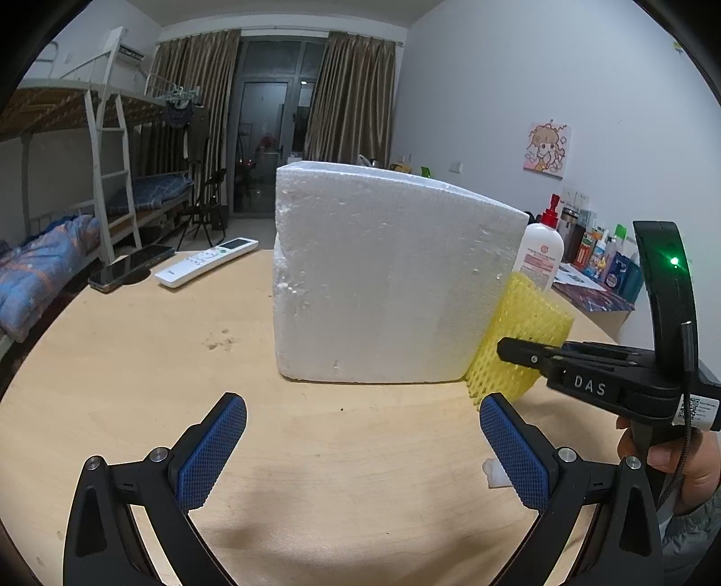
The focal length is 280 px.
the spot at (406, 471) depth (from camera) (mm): 161
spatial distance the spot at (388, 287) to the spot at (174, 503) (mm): 162
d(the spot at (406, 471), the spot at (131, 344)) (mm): 279
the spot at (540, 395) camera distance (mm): 238
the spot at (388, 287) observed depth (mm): 179
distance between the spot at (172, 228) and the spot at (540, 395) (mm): 3330
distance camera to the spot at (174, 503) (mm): 45
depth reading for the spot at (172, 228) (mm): 2437
